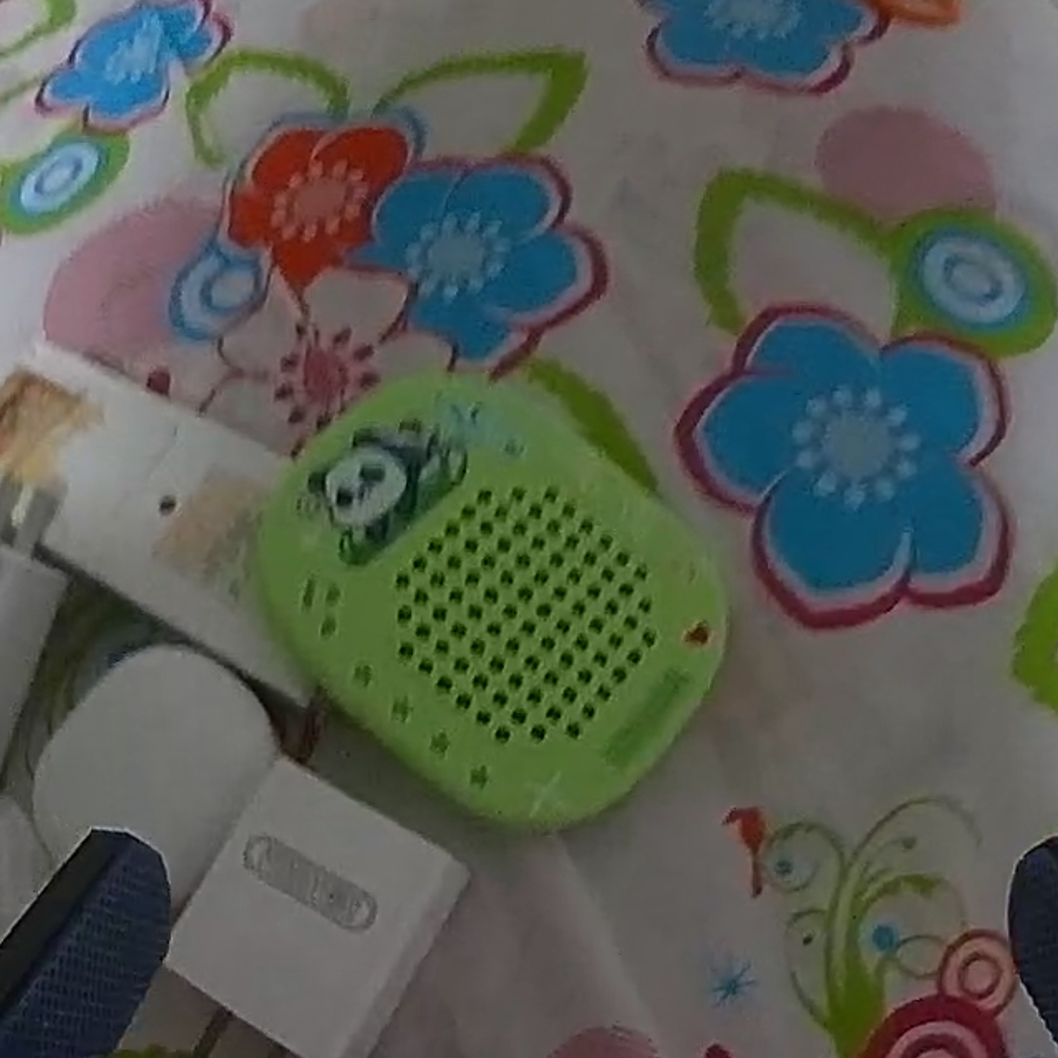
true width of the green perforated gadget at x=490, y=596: 92 mm
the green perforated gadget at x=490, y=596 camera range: 198 mm
